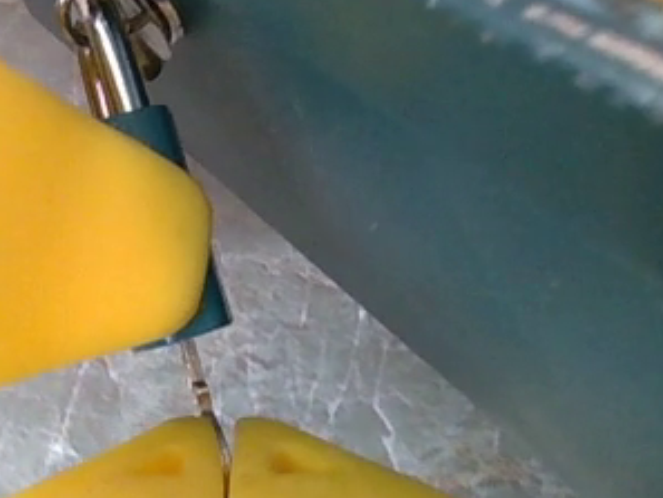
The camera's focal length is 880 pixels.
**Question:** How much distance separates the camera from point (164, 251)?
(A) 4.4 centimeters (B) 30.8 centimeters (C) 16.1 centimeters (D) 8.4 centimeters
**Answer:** (D)

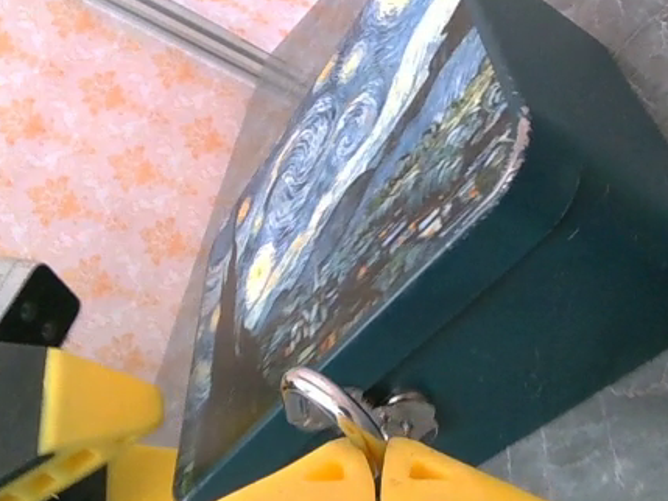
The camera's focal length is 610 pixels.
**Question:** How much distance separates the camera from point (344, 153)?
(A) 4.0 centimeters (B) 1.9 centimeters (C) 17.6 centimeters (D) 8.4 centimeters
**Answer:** (C)

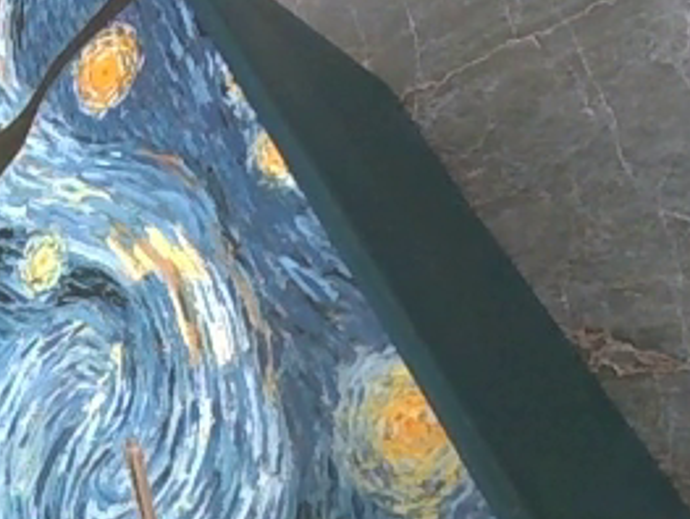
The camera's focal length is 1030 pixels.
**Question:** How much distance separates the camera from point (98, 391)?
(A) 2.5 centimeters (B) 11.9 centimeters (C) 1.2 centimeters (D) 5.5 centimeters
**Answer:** (B)

